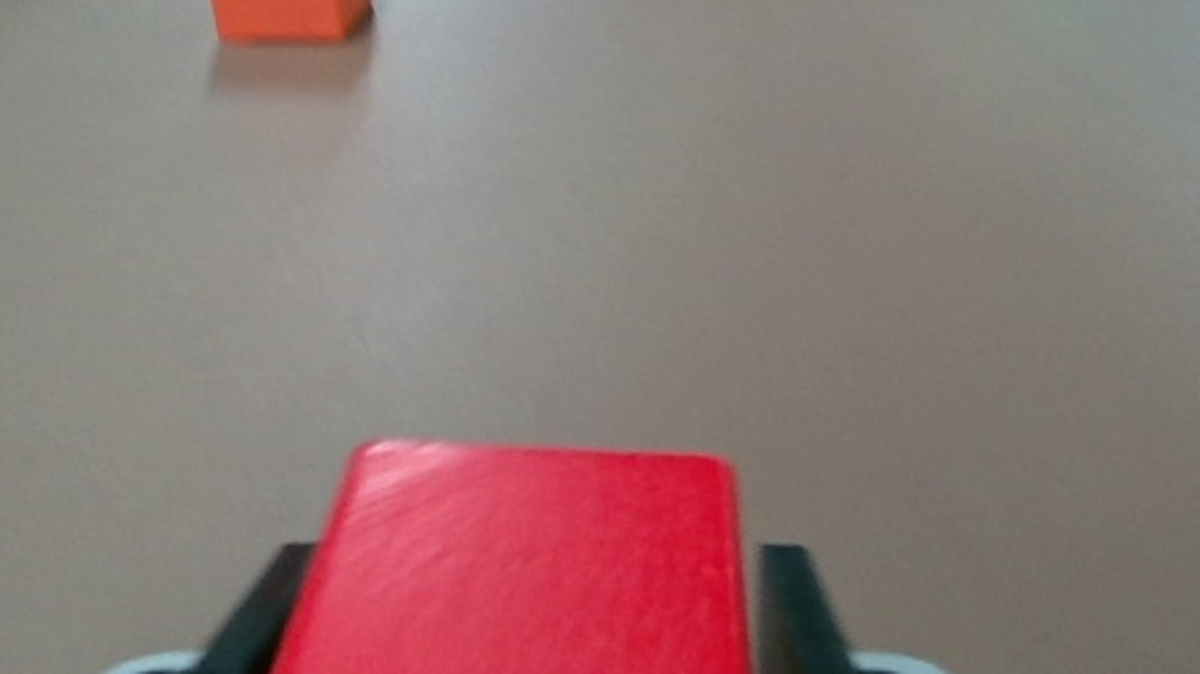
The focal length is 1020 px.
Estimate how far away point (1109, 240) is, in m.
0.28
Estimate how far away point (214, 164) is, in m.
0.30
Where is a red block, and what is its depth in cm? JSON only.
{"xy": [519, 638], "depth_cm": 11.6}
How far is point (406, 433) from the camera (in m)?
0.20
